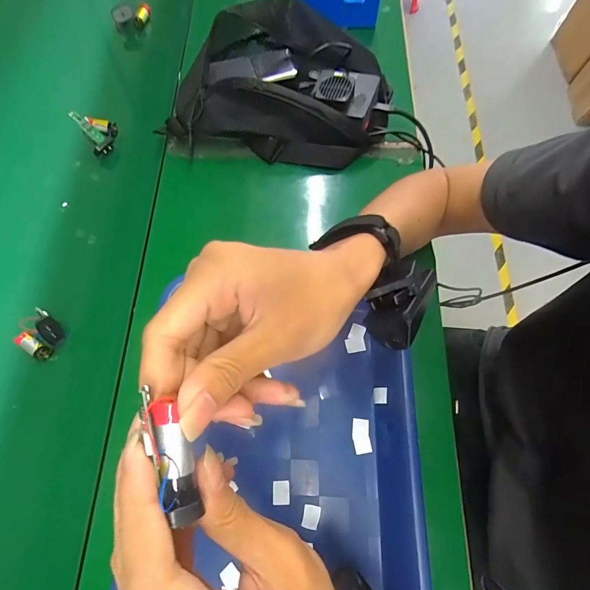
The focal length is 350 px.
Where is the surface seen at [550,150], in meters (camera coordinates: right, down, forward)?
(0.181, -0.101, 0.267)

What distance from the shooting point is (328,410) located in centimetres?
34.5

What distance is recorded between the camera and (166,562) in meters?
0.104

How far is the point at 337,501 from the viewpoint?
31.2 cm

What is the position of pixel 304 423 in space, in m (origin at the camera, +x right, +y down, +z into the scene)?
(0.009, 0.128, 0.339)

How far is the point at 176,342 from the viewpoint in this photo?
0.145 m

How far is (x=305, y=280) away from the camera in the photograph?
16.6cm

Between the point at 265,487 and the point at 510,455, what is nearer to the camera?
the point at 265,487

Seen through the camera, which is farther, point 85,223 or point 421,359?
point 85,223

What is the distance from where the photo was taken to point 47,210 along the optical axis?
1.457 ft

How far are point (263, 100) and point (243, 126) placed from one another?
4.7cm

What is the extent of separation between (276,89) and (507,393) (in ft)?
1.415

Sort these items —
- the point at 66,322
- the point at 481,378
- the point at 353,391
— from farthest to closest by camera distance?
the point at 481,378
the point at 66,322
the point at 353,391

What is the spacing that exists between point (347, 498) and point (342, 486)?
0.011 m

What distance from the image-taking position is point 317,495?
1.023 ft

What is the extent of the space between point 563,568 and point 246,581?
302 millimetres

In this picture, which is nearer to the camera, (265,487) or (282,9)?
(265,487)

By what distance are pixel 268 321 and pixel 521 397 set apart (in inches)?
12.47

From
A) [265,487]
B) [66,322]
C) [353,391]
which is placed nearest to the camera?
[265,487]

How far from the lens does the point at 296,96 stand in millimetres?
437

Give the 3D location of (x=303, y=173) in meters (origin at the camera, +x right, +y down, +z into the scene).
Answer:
(0.011, -0.160, 0.481)

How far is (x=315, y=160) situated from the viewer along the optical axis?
0.468 metres

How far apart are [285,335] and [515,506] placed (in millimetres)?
349
